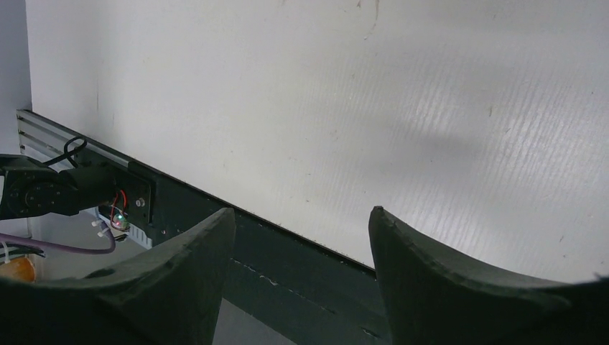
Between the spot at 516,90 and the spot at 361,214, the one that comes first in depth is the spot at 516,90.
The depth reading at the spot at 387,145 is 0.279 m.
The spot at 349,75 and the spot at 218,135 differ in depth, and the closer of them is the spot at 349,75.
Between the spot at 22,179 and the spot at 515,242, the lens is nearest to the spot at 515,242.
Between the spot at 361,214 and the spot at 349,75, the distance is 0.132 m.
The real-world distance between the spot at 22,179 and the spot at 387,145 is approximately 0.425 m.
